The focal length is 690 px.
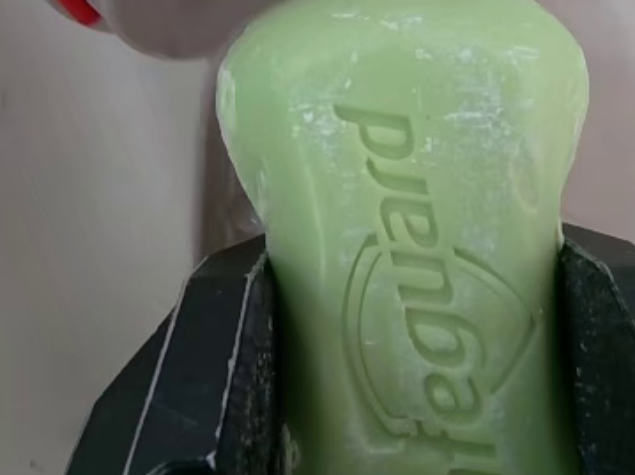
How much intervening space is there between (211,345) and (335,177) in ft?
0.079

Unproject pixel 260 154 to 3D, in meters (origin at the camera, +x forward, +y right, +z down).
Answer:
(0.083, -0.007, -0.010)

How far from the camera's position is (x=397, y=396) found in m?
0.075

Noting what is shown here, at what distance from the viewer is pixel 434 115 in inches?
3.08

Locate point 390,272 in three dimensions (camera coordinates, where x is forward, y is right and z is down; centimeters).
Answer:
(7.7, 0.8, 0.4)

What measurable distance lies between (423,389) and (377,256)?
1.5 centimetres

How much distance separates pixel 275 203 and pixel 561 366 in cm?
3.8

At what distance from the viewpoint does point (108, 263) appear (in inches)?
4.46

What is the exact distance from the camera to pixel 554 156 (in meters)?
0.081

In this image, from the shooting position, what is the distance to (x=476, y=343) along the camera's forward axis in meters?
0.075

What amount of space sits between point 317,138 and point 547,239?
2.9 centimetres

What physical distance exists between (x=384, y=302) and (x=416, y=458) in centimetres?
1.7

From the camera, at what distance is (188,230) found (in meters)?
0.112

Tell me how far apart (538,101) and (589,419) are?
0.119 ft

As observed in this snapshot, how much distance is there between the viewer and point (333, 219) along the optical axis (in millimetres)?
79

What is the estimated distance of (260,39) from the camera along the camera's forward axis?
8.6 centimetres

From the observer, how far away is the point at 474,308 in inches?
2.97

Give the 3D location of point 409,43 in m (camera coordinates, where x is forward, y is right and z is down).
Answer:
(0.080, 0.011, -0.023)
